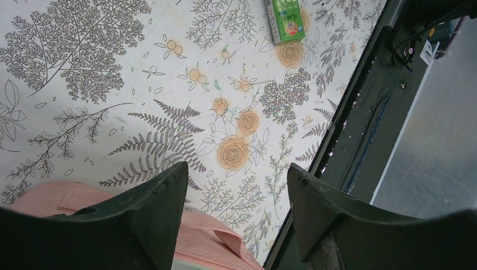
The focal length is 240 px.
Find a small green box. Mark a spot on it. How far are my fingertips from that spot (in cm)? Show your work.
Where the fingertips would meet: at (236, 168), depth ~ 14.9 cm
Small green box: at (293, 34), depth ~ 28.4 cm
Forward = object depth - fingertip depth = 28.4 - 14.9 = 13.5 cm
Right of the fingertips ~ 6.6 cm
Down from the fingertips ~ -14.1 cm
Total distance = sqrt(forward**2 + right**2 + down**2) = sqrt(13.5**2 + 6.6**2 + (-14.1)**2) = 20.6 cm
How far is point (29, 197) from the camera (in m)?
0.194
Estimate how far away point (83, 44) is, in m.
0.214
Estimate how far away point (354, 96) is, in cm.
35.8
